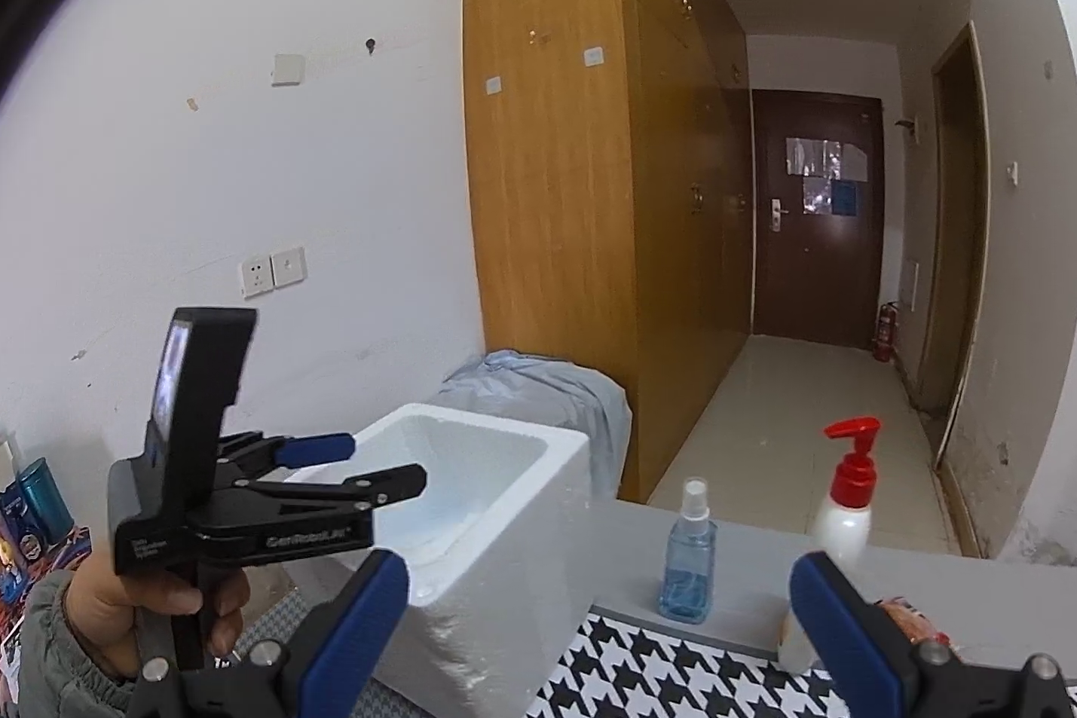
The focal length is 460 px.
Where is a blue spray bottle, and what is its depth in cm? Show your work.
Location: (689, 564)
Opposite edges: (666, 547), (715, 554)
Span in pixels = √((715 - 666)² + (554 - 547)²) = 49 px
Actual span ≈ 3.7 cm
Distance = focal length × actual span / span in pixels = 460 × 3.7 / 49 = 34.7 cm
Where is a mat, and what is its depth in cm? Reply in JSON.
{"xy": [711, 707], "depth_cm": 27.7}
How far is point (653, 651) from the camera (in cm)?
33.0
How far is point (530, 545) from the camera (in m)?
0.258
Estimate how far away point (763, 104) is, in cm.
278.2
